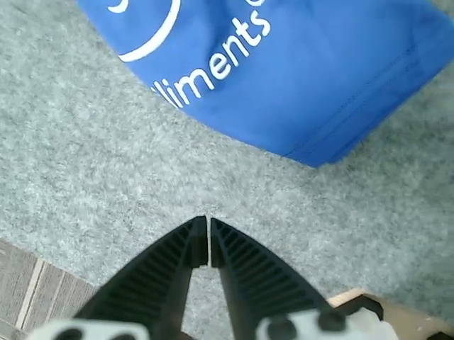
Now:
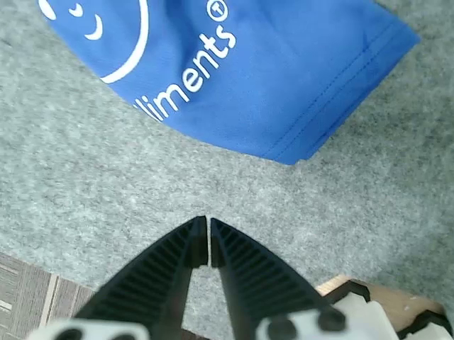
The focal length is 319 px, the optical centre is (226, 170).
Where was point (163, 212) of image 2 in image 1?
[171, 205]
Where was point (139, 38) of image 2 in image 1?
[167, 16]
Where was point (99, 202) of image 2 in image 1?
[103, 189]
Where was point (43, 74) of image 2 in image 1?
[55, 46]
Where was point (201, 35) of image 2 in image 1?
[234, 19]
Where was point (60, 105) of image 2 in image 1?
[71, 82]
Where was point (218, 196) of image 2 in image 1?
[232, 194]
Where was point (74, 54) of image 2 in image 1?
[90, 28]
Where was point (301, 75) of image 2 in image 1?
[337, 72]
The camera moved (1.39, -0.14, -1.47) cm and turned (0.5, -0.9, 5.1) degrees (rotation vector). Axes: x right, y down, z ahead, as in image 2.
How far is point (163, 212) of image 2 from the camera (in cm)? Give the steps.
Match in image 1: (171, 205)
Lens distortion: small
With the camera's turn undone = (171, 205) rotated by (-0.5, 0.9, -5.1) degrees = (180, 212)
Disparity in x = 180 - 163 = 17 px
Pixels from centre = 180 - 226 = -46 px
Depth = (focal length · move right - pixels from centre · move ahead) / disparity = (319 · 1.39 - (-46) · (-1.47)) / 17 = (443.41 - 67.62) / 17 = 375.79 / 17 = 22.1 cm
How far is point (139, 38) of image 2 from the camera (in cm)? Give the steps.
Match in image 1: (167, 16)
Lens distortion: small
With the camera's turn undone = (167, 16) rotated by (-0.5, 0.9, -5.1) degrees = (159, 25)
Disparity in x = 159 - 139 = 20 px
Pixels from centre = 159 - 226 = -67 px
Depth = (focal length · move right - pixels from centre · move ahead) / disparity = (319 · 1.39 - (-67) · (-1.47)) / 20 = (443.41 - 98.49) / 20 = 344.92 / 20 = 17.2 cm
